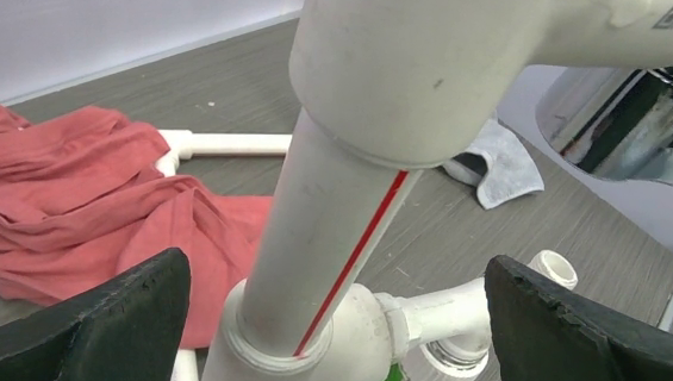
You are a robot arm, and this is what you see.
Q1. Tell me whether point (139, 141) is closer to the camera than point (95, 77).
[A] No
[B] Yes
A1. [B] Yes

Q2. Point (95, 77) is how far from point (139, 141)?
[A] 4 inches
[B] 22 inches
[C] 12 inches
[D] 7 inches
A2. [D] 7 inches

Q3. does point (111, 19) sit further than 40 inches away from the lens
[A] No
[B] Yes
A3. [A] No

Q4. Let me check the distance from point (653, 282) to point (75, 56).
[A] 32 inches
[B] 19 inches
A4. [A] 32 inches

